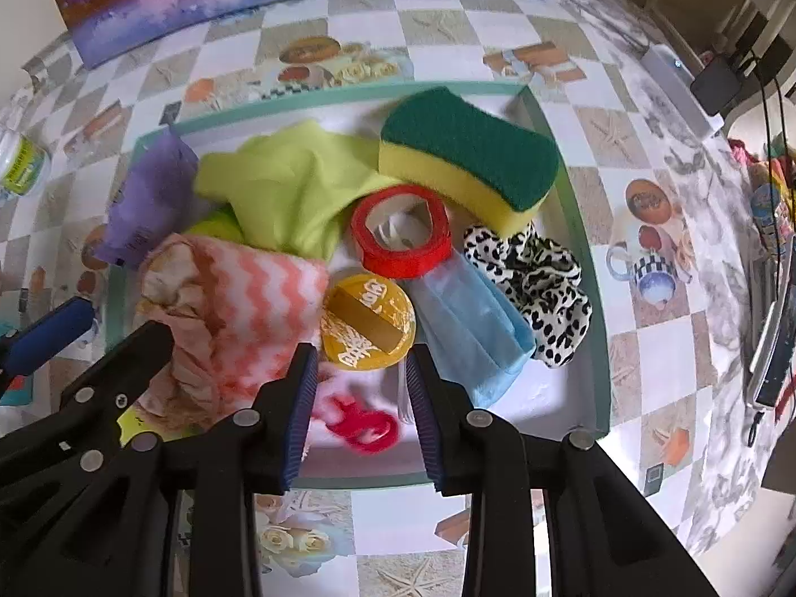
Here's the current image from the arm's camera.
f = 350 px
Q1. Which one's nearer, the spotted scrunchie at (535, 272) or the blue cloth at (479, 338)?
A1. blue cloth

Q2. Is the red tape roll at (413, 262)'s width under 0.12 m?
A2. yes

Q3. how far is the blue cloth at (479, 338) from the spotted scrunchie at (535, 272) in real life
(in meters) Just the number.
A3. 0.057

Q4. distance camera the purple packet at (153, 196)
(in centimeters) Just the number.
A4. 18.0

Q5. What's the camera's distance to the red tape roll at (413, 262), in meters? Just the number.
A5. 0.169

